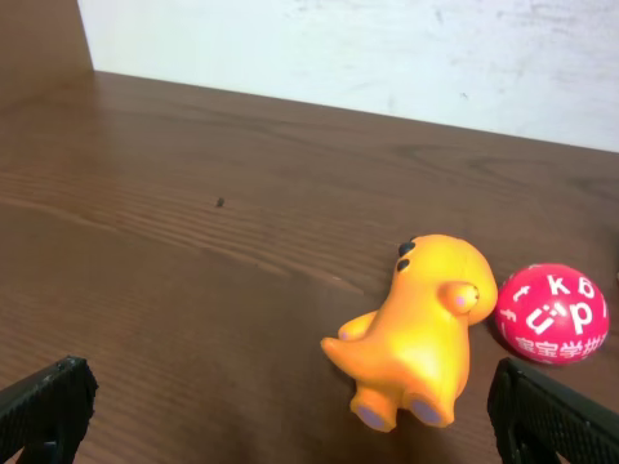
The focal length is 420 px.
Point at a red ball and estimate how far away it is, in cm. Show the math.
Pixel: (552, 316)
Edge pixels: (517, 349), (587, 279)
Apparent span = √((587 - 517)² + (349 - 279)²) = 99 px
True span ≈ 5.9 cm
Depth = focal length × true span / apparent span = 420 × 5.9 / 99 = 25.0 cm
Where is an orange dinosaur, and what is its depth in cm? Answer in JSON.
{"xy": [400, 349], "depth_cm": 21.0}
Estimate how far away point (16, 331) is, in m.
0.283
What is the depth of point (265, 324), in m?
0.297
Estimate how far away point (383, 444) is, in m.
0.233
